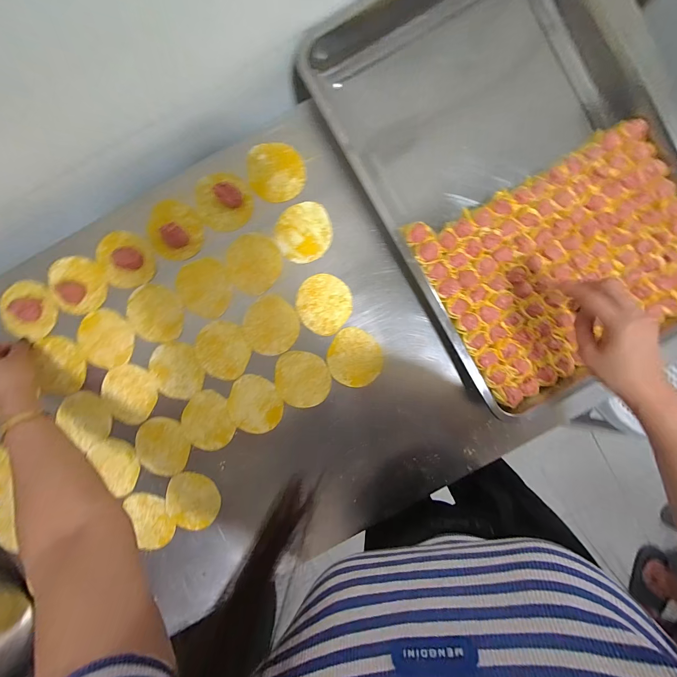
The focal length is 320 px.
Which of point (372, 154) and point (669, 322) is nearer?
point (669, 322)

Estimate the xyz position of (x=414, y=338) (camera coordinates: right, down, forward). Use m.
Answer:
(0.117, 0.000, 0.484)

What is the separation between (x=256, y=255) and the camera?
47.2cm

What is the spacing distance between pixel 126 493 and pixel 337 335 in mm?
406

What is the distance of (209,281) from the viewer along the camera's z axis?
18.64 inches

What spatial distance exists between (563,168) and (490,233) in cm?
13.4

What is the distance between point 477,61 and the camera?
2.083 ft

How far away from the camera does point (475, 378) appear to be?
1.425 feet

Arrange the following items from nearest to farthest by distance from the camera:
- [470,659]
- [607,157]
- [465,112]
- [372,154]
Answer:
1. [470,659]
2. [607,157]
3. [465,112]
4. [372,154]

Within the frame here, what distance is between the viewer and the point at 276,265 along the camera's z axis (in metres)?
0.47

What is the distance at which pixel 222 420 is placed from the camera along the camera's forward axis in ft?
1.59

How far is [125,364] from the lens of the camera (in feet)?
1.58

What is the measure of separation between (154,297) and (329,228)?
0.28 metres

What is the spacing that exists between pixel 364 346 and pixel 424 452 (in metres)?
0.19

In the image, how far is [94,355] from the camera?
0.48 metres

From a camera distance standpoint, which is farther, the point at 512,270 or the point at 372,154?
the point at 372,154

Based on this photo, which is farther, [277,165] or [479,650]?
[277,165]

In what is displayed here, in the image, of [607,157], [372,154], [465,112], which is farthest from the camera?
[372,154]

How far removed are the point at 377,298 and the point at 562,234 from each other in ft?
0.89

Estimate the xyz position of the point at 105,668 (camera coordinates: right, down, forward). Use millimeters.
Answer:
(-153, 217, 209)

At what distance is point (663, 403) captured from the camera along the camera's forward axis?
0.30m

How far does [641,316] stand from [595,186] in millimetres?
240

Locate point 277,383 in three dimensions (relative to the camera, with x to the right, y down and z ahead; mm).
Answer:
(-93, 68, 479)
